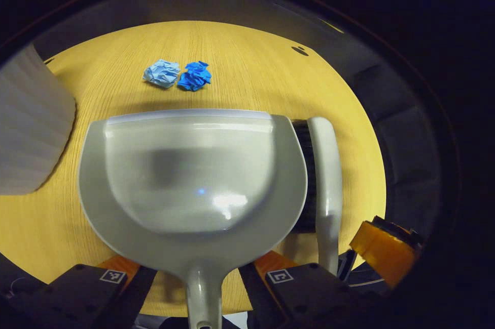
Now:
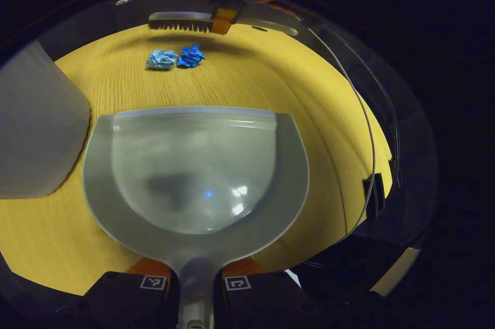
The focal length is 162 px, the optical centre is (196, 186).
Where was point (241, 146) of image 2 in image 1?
[193, 209]
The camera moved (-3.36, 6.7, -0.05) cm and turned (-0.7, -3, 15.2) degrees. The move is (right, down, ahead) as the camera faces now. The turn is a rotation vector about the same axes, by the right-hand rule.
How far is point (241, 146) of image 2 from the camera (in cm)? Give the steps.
Same point in image 1: (193, 209)
Lens distortion: too large to triangulate
Depth ≈ 15.3 cm
